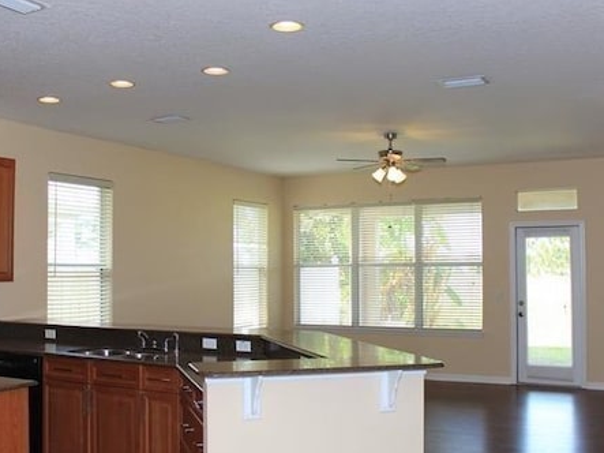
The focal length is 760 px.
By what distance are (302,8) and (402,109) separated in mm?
2691

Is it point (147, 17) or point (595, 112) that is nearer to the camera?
point (147, 17)

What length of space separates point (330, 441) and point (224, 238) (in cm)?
600

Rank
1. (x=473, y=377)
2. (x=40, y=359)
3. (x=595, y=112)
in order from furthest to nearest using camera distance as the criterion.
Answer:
(x=473, y=377) > (x=595, y=112) > (x=40, y=359)

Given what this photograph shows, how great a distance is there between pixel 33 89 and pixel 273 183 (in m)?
5.72

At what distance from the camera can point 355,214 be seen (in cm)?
1065

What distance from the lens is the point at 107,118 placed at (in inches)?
255

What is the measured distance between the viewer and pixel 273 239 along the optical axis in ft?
35.8

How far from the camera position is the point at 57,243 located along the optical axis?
708cm

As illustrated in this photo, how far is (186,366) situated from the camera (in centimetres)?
449

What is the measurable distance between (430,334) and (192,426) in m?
6.22

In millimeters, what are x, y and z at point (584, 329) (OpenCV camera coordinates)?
(3428, 1252, 9416)

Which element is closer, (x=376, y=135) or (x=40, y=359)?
(x=40, y=359)

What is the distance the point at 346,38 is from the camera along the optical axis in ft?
13.9

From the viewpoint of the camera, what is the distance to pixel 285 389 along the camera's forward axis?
3749mm

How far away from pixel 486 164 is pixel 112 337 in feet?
18.9

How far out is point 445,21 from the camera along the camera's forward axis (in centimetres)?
395

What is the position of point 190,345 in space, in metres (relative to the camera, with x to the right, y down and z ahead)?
(-0.80, 0.85, 5.43)

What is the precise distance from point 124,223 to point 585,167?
554 cm

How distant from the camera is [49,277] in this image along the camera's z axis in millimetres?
6989

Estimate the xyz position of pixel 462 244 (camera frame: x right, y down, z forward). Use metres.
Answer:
(2.09, 0.24, 10.00)

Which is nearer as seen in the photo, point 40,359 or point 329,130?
point 40,359

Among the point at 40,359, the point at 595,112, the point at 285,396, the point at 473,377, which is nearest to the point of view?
the point at 285,396
